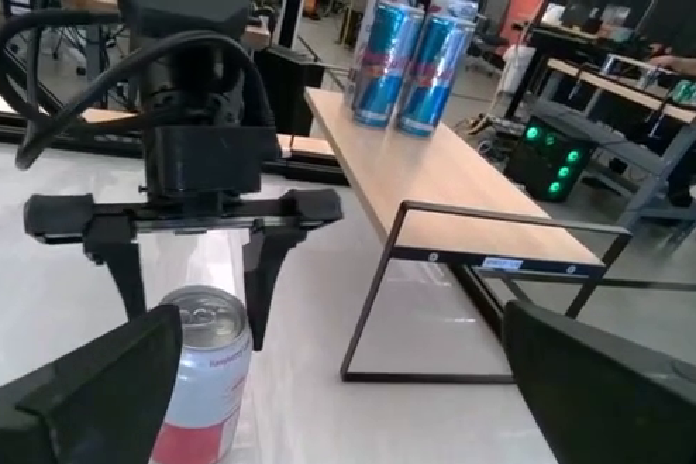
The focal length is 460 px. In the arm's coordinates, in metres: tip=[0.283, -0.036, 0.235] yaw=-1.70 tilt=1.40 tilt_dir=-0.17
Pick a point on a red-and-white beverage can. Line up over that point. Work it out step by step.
Red-and-white beverage can: pixel (192, 446)
Where the gripper would land: below the picture
Gap right in the picture: about -0.036 m
Gap up in the picture: about 0.101 m
Picture right, in the arm's axes = (cos(yaw), sin(yaw)) = (cos(-1.70), sin(-1.70)) = (-0.129, -0.992)
Picture up, in the arm's axes = (-sin(yaw), cos(yaw)) = (0.992, -0.129)
Move = gap right * picture right + gap up * picture up = -0.036 * (-0.129, -0.992) + 0.101 * (0.992, -0.129) = (0.105, 0.023) m
New position = tip + move = (0.283, -0.036) + (0.105, 0.023) = (0.388, -0.013) m
Length of the move = sqrt(0.105^2 + 0.023^2) = 0.107 m
Lined up before the move (within 0.02 m)? 0.107 >= 0.02, so no
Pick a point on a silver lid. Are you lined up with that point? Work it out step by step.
Silver lid: pixel (210, 309)
Where the gripper would land: below the picture
Gap right in the picture: about -0.039 m
Gap up in the picture: about 0.132 m
Picture right, in the arm's axes = (cos(yaw), sin(yaw)) = (cos(-1.70), sin(-1.70)) = (-0.129, -0.992)
Picture up, in the arm's axes = (-sin(yaw), cos(yaw)) = (0.992, -0.129)
Move = gap right * picture right + gap up * picture up = -0.039 * (-0.129, -0.992) + 0.132 * (0.992, -0.129) = (0.136, 0.022) m
New position = tip + move = (0.283, -0.036) + (0.136, 0.022) = (0.419, -0.014) m
Length of the move = sqrt(0.136^2 + 0.022^2) = 0.138 m
Lined up (within 0.02 m)? 0.138 >= 0.02, so no
